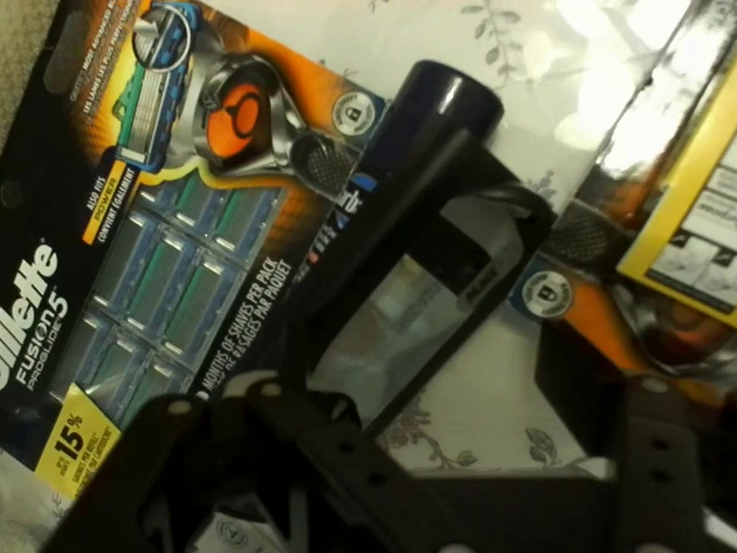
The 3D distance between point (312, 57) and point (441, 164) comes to 0.089m.
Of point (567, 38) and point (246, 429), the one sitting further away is point (567, 38).
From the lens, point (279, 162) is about 0.192m away.
